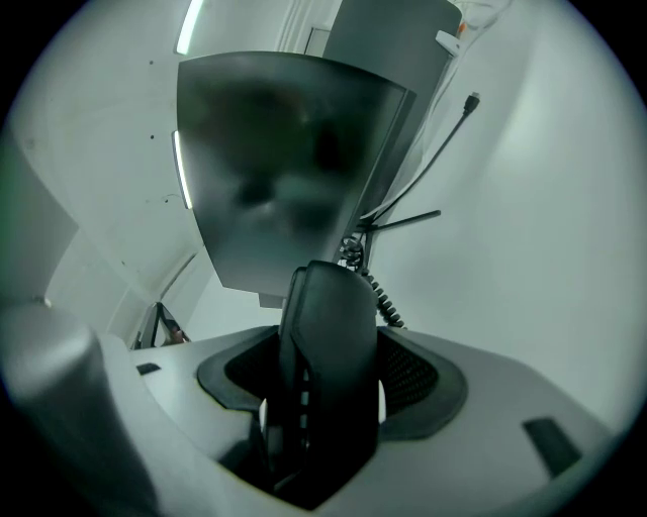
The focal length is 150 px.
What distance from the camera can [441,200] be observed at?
216 millimetres

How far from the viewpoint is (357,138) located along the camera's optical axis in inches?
7.88

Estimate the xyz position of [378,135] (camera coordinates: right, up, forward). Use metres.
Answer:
(0.080, 0.188, 0.195)

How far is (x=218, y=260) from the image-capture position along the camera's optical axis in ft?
1.303

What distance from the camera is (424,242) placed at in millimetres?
248

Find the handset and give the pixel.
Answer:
(329, 363)

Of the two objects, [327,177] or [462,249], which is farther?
[327,177]

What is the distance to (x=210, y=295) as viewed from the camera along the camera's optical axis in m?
2.313

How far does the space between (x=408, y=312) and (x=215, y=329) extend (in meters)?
2.812

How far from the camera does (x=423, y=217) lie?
0.246 m

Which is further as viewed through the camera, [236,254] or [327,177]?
[236,254]

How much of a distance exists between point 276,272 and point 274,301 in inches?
34.75

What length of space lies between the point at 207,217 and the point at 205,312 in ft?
9.102

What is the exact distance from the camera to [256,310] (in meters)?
2.310

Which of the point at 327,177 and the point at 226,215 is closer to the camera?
the point at 327,177

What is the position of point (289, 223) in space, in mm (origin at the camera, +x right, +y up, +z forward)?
(-81, 70, 318)

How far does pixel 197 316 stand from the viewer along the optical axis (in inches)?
80.01

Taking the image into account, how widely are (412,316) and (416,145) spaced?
14.70 inches
